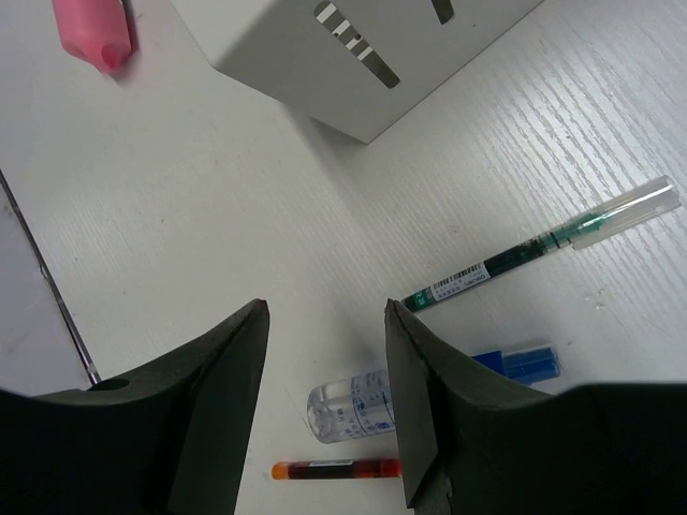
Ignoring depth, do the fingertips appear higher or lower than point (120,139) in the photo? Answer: Lower
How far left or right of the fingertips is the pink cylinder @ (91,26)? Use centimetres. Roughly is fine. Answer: 16cm left
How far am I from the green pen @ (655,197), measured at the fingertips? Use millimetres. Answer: 152mm
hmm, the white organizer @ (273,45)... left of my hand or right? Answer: Left
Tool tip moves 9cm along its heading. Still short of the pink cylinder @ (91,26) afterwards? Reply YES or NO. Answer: YES
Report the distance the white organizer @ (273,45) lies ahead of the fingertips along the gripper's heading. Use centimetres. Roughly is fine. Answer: 4cm
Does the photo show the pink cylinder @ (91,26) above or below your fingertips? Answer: Above
